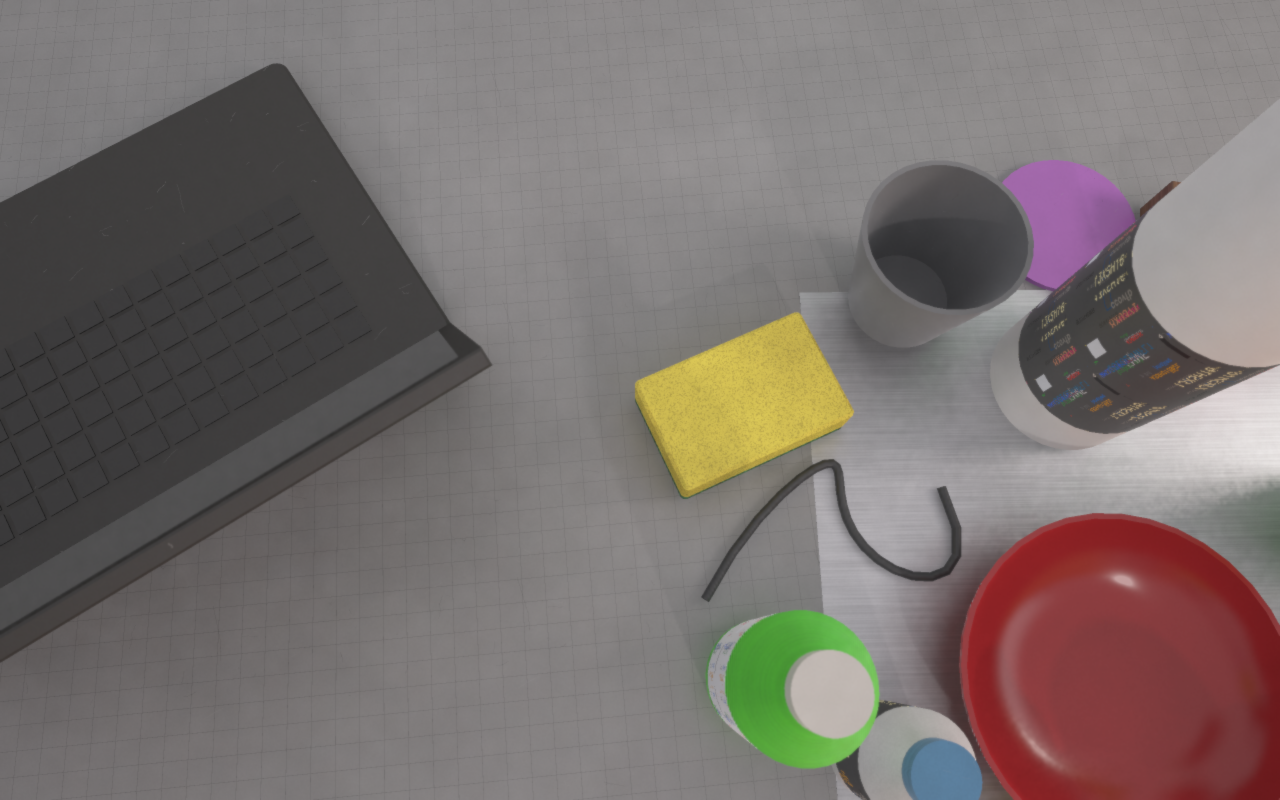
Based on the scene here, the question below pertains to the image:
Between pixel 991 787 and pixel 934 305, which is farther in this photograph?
pixel 934 305

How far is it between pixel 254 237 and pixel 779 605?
1.288 ft

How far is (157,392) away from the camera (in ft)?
1.640

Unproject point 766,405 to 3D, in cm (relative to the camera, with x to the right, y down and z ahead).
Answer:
(7.2, 0.3, 48.0)

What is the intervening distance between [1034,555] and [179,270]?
21.01 inches

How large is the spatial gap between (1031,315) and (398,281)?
14.81 inches

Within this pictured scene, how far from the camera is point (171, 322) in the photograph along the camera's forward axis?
1.681 ft

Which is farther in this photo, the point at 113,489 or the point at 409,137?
the point at 409,137

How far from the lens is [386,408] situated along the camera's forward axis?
30.5 cm

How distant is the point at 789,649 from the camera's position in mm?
333

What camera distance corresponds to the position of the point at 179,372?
0.503 metres

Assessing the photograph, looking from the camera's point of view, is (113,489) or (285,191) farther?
(285,191)

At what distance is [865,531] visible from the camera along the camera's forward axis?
0.492m

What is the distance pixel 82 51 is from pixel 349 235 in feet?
0.822

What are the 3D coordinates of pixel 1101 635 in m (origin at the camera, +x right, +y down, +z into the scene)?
(0.259, 0.132, 0.472)

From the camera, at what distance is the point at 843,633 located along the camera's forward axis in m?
0.351

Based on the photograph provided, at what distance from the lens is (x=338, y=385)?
503 millimetres
